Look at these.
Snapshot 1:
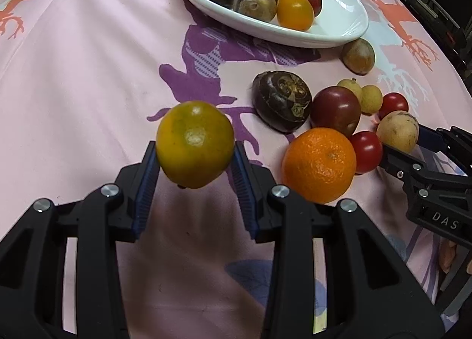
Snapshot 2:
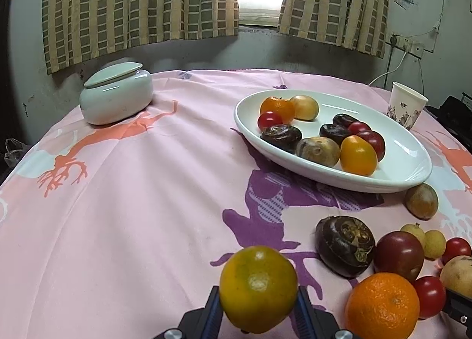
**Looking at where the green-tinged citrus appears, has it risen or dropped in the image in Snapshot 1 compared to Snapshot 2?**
risen

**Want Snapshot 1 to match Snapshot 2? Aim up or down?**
up

